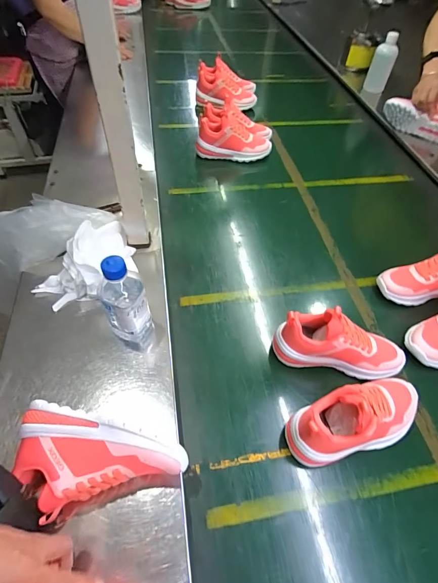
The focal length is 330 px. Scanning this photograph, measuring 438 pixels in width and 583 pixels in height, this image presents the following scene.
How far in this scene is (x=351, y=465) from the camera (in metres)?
0.471

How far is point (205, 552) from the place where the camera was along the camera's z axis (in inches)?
15.82

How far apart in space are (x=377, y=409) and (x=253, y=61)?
1594 millimetres

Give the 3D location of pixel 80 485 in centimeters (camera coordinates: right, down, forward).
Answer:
(-15.8, 22.1, 37.2)

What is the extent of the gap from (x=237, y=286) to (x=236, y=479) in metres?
0.340

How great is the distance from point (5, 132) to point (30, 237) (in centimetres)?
160.0

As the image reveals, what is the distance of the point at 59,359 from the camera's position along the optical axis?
531mm

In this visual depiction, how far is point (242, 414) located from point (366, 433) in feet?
0.591

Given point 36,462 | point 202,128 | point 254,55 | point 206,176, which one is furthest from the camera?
point 254,55

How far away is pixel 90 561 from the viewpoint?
0.371 m

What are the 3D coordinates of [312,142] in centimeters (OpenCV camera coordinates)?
(41.0, -65.0, 143.1)

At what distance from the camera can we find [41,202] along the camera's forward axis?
24.82 inches

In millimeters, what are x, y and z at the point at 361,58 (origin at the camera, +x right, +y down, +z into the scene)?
(558, -915, 1285)

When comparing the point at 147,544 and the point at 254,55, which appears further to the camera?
the point at 254,55

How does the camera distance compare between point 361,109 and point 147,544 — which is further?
point 361,109

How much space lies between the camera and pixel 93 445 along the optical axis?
38.2 cm

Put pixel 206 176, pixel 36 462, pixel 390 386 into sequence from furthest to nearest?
1. pixel 206 176
2. pixel 390 386
3. pixel 36 462

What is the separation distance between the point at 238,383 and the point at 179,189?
52.3cm

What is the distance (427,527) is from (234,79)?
1285 millimetres

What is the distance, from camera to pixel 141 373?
51.7 cm

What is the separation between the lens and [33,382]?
1.651ft

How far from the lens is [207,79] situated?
110.4 centimetres

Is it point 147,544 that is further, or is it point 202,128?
point 202,128
